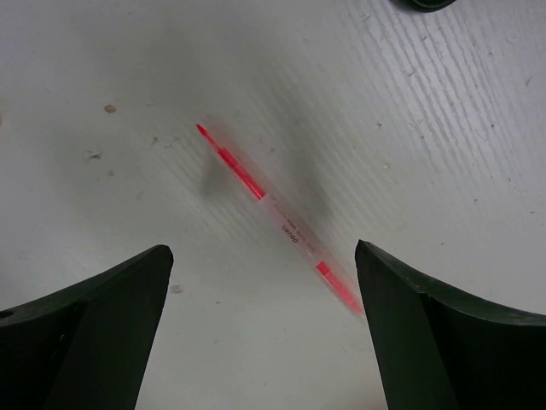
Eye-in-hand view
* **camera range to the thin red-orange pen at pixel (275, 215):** 17.7 centimetres
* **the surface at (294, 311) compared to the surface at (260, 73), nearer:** The surface at (260, 73)
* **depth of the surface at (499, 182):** 16.1 centimetres
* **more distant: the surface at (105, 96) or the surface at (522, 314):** The surface at (105, 96)
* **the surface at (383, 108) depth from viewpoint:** 15.0 centimetres
